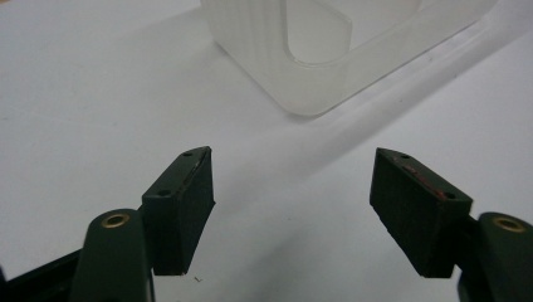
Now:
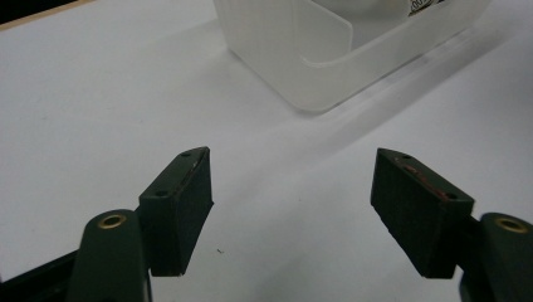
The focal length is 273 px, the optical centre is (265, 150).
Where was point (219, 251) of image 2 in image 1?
[196, 278]
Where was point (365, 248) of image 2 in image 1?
[359, 276]
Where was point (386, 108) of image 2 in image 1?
[386, 112]
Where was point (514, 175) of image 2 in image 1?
[527, 192]
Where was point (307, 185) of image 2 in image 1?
[297, 201]
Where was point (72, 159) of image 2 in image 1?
[37, 167]
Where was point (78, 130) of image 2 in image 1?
[45, 133]
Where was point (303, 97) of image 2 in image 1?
[294, 101]
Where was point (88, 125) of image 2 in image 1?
[57, 127]
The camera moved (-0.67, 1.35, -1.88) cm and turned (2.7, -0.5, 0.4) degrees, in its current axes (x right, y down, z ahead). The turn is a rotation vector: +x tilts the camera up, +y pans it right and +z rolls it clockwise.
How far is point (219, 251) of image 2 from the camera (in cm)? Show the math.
In image 1: (196, 278)
Lens distortion: small
Without the rotation = (196, 278) rotated by (-2.7, 0.5, -0.4) degrees = (198, 294)
Disparity in y = 294 − 251 = 43 px
Pixels from centre = 294 − 150 = 144 px
Depth = (focal length × move down − pixels from centre × move ahead) ÷ disparity = (273 × 1.35 − 144 × (-1.88)) ÷ 43 = (368.55 − (-270.72)) ÷ 43 = 639.27 ÷ 43 = 14.9 cm
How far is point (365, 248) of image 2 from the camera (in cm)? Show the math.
In image 1: (359, 276)
Lens distortion: small
Without the rotation = (359, 276) rotated by (-2.7, 0.5, -0.4) degrees = (365, 292)
Disparity in y = 292 − 248 = 44 px
Pixels from centre = 292 − 150 = 142 px
Depth = (focal length × move down − pixels from centre × move ahead) ÷ disparity = (273 × 1.35 − 142 × (-1.88)) ÷ 44 = (368.55 − (-266.96)) ÷ 44 = 635.51 ÷ 44 = 14.4 cm
